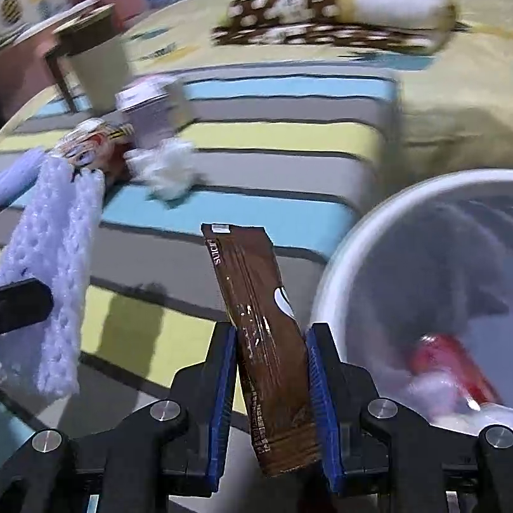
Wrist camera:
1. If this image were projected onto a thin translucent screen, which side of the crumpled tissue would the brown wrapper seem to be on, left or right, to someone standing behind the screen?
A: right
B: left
B
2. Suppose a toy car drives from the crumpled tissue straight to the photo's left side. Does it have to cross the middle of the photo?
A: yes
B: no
B
